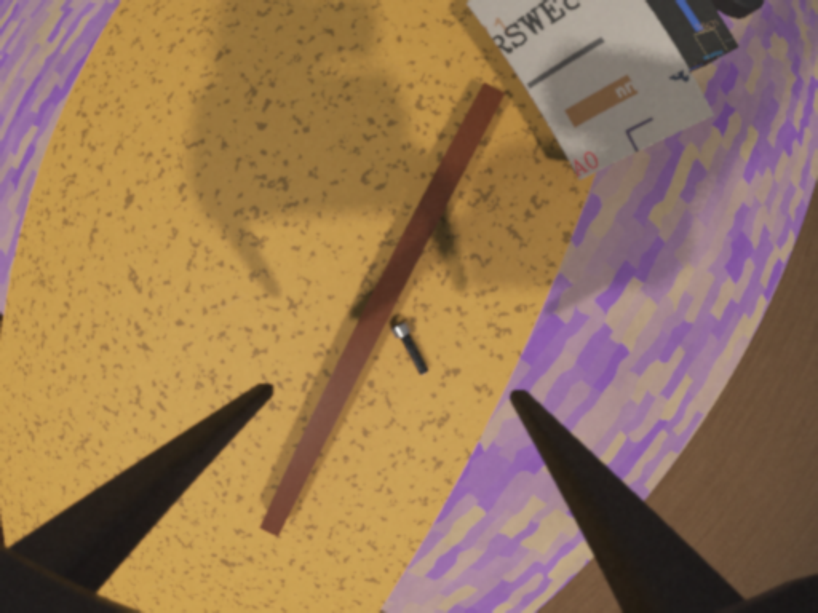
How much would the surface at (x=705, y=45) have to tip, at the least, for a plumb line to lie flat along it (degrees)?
90 degrees
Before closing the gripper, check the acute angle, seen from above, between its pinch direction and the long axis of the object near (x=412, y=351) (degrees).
61 degrees
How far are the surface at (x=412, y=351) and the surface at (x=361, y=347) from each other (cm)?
2.9 cm
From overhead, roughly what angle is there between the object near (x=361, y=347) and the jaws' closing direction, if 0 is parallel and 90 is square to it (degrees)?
64 degrees
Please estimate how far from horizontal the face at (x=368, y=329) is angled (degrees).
0 degrees
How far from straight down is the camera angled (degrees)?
6 degrees
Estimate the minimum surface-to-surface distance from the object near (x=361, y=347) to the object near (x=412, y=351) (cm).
0.4 cm
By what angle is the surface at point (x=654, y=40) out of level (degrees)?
46 degrees
